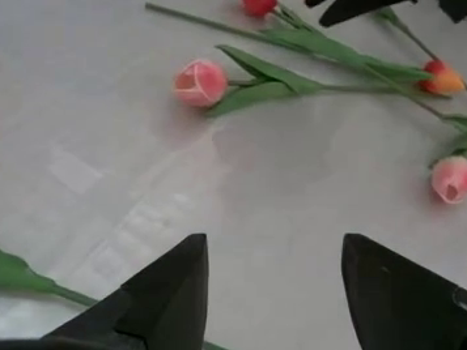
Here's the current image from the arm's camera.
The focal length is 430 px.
- Which is safer from a crop that removes the top part of the photo, the flower located at 260,1 or the pink tulip located at 202,79?
(A) the flower
(B) the pink tulip
- B
- A graduated filter darkens the photo progressively toward its top edge. Which of the flower located at 260,1 or the pink tulip located at 202,79 gets darkened more?
(A) the pink tulip
(B) the flower
- B
